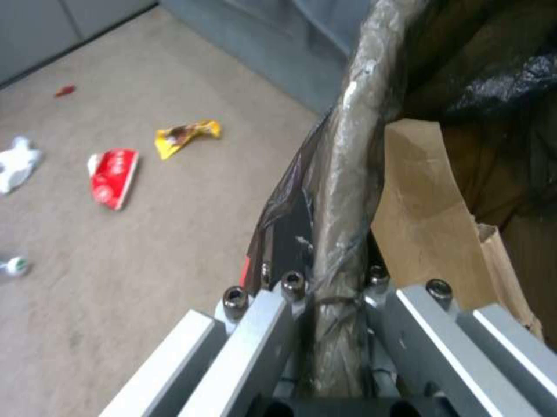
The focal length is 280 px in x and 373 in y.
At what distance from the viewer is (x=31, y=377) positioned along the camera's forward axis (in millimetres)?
535

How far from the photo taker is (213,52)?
3.578 ft

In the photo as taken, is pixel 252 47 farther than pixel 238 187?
Yes

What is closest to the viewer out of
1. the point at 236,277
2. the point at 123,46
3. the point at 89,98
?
the point at 236,277

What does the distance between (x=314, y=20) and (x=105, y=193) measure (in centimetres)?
59.6

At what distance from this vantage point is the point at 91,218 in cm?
72.9

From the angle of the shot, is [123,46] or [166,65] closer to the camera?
[166,65]

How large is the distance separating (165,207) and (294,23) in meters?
0.449

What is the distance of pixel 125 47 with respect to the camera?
4.077 ft

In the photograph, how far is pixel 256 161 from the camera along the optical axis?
746 mm

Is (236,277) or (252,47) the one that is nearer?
(236,277)

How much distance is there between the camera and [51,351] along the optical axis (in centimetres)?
55.6

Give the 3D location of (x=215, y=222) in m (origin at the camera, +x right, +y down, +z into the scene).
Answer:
(-0.146, 0.017, 0.659)

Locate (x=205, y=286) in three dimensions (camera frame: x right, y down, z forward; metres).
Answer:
(-0.149, 0.113, 0.577)

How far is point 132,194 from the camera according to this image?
0.750 metres

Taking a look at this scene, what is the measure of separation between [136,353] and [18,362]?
9.88 inches

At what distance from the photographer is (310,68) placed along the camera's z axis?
2.420 feet

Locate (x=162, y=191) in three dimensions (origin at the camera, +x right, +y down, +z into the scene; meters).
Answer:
(-0.302, -0.040, 0.738)

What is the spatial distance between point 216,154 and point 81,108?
62.8cm

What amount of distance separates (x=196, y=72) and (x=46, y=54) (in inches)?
31.32

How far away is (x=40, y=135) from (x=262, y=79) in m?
0.793

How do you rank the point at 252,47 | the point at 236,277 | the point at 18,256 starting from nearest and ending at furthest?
1. the point at 236,277
2. the point at 18,256
3. the point at 252,47

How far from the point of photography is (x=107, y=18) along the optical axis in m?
1.355
